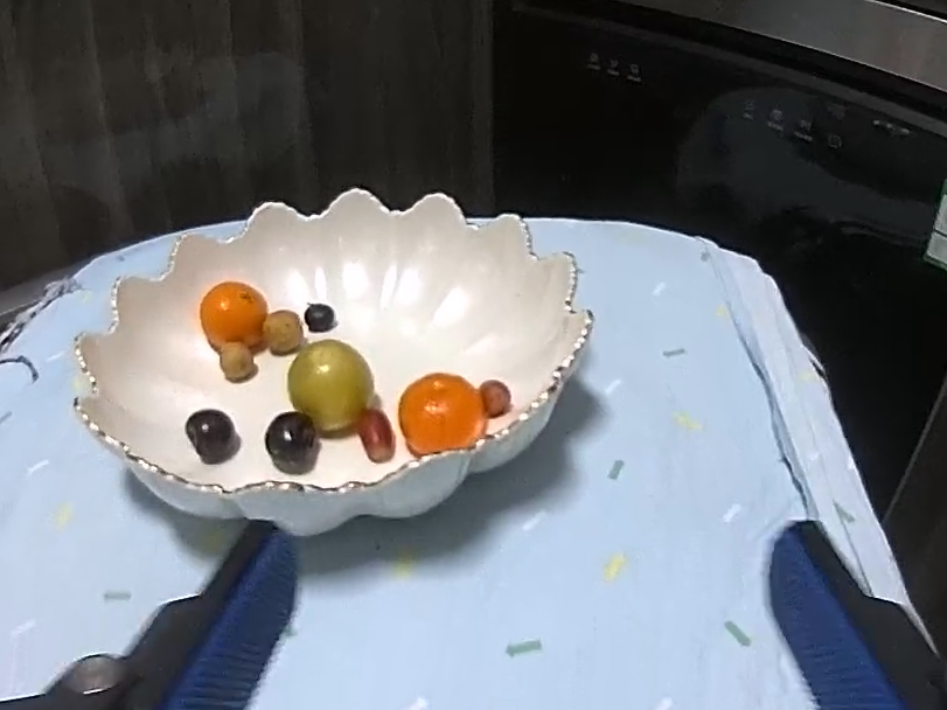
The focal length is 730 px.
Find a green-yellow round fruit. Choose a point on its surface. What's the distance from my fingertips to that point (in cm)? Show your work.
Where the fingertips would meet: at (535, 533), depth: about 12.9 cm
Green-yellow round fruit: at (331, 378), depth: about 36.4 cm
Forward = object depth - fingertip depth = 36.4 - 12.9 = 23.5 cm
Right of the fingertips: about -10.4 cm
Down from the fingertips: about -1.3 cm
Distance = sqrt(forward^2 + right^2 + down^2) = sqrt(23.5^2 + (-10.4)^2 + (-1.3)^2) = 25.7 cm
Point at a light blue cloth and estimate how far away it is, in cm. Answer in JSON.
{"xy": [537, 695], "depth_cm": 26.1}
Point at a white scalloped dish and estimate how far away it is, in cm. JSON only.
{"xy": [427, 289], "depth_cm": 47.2}
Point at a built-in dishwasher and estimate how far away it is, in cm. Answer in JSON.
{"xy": [836, 136], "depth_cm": 49.5}
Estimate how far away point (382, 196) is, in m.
0.843
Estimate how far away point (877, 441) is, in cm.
56.3
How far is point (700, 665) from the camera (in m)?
0.269
